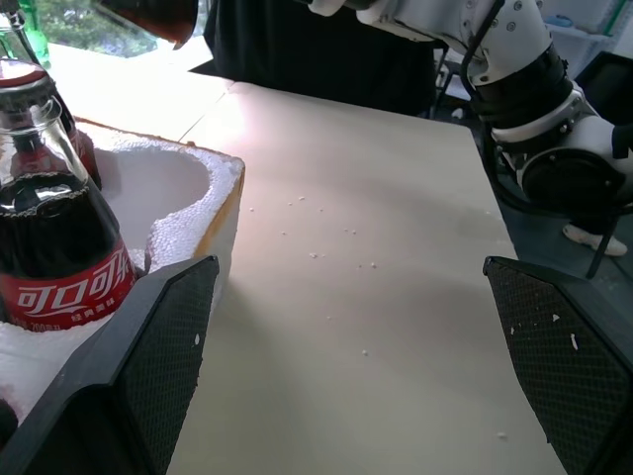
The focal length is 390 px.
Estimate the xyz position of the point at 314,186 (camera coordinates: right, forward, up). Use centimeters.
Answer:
(-0.3, 43.2, 5.9)

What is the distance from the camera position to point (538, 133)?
294 mm

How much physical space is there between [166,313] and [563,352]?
0.073 meters

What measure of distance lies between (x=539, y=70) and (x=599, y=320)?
270 mm

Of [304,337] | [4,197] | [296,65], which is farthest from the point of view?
[296,65]

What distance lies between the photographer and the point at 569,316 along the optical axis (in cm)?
6.9

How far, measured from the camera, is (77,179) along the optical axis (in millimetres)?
149

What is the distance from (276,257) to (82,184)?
196 millimetres

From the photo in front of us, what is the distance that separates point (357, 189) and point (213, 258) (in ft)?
1.152

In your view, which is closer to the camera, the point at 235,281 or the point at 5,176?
the point at 5,176

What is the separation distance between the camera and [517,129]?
300 mm

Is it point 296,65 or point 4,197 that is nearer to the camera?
point 4,197

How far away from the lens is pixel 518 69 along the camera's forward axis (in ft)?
0.895

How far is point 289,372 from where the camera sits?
0.252 m

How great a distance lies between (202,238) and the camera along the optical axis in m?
0.197

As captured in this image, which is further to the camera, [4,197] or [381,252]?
[381,252]

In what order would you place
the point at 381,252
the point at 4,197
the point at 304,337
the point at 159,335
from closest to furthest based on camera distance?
the point at 159,335 < the point at 4,197 < the point at 304,337 < the point at 381,252

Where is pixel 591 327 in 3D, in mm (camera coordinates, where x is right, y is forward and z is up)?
(46, 64, -15)

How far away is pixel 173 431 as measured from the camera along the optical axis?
0.072 meters

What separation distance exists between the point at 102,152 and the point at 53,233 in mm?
130

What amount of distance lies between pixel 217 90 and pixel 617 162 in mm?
539

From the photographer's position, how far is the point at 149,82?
0.591m

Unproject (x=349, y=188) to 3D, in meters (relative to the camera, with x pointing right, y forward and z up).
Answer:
(0.037, 0.440, 0.058)
